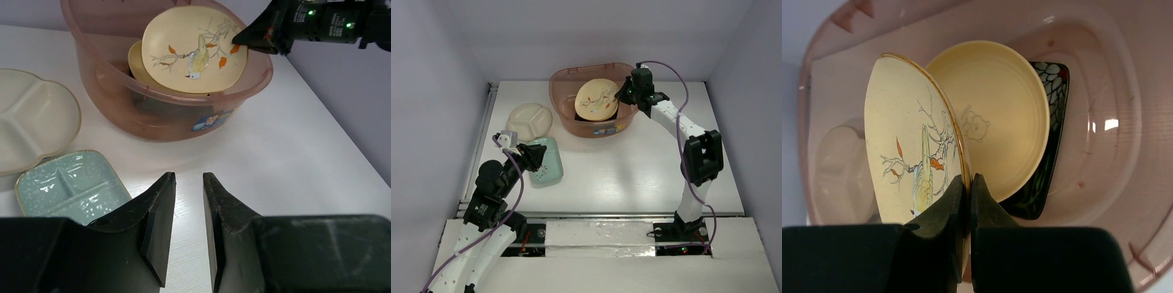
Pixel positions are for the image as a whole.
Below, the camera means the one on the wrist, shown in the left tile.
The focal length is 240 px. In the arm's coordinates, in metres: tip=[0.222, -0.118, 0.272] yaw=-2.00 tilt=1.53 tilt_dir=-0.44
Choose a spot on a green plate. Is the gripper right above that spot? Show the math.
Green plate: pixel (67, 186)
Where the gripper would land: (130, 262)
Offset right in the picture ~ -0.116 m
Offset up in the picture ~ 0.099 m
Picture right, in the arm's axes = (cos(yaw), sin(yaw)) = (cos(-2.00), sin(-2.00)) = (-0.416, -0.909)
Picture up, in the arm's axes = (-sin(yaw), cos(yaw)) = (0.909, -0.416)
Move = offset right * picture right + offset up * picture up = -0.116 * (-0.416, -0.909) + 0.099 * (0.909, -0.416) = (0.138, 0.064) m
Goal = tip + move = (0.222, -0.118) + (0.138, 0.064) = (0.360, -0.054) m
Distance to move = sqrt(0.138**2 + 0.064**2) = 0.152 m
Lined up (within 0.02 m)? 0.152 >= 0.02, so no
